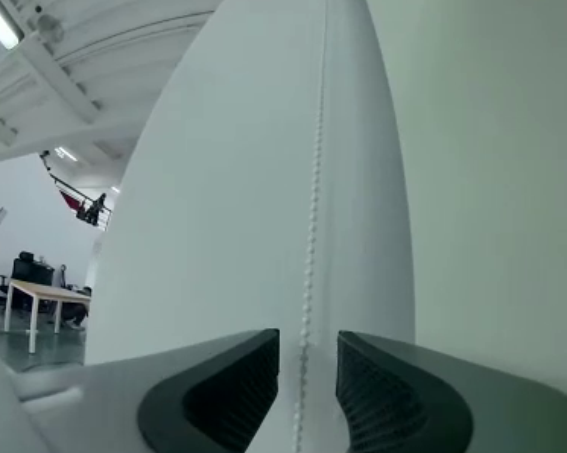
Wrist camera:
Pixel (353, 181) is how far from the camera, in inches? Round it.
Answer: 6 in
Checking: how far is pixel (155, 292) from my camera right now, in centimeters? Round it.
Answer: 15 cm
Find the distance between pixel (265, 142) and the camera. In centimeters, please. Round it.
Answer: 16 cm
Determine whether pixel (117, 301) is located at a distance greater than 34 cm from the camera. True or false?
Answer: false
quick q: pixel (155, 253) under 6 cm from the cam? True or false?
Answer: false
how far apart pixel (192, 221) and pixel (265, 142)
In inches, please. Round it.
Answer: 3 in
